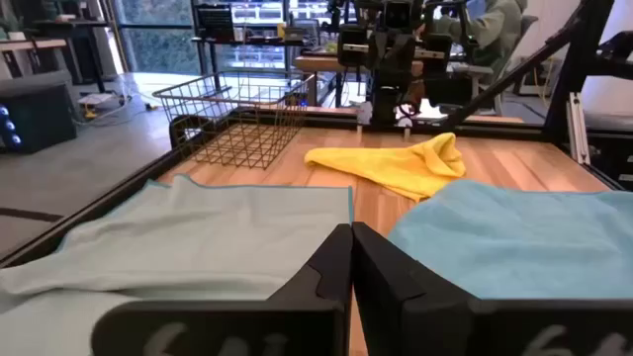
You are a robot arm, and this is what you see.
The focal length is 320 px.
Operator: Suppose the lens faces north horizontally: is the yellow towel located at [413, 169] more to the west or east of the image centre?
Robot: East
Operator: To tow the cloth located at [519, 245] toward the nearer side edge of the picture, do you pull it right?
Robot: Yes
